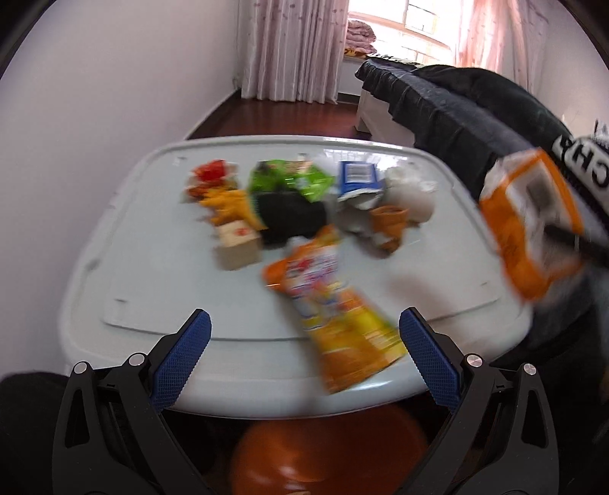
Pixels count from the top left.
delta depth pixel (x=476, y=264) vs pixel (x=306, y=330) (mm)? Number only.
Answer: 70
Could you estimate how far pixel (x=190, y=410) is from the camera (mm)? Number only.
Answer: 142
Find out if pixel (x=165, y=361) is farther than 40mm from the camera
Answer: Yep.
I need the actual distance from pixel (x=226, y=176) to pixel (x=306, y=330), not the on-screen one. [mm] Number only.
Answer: 223
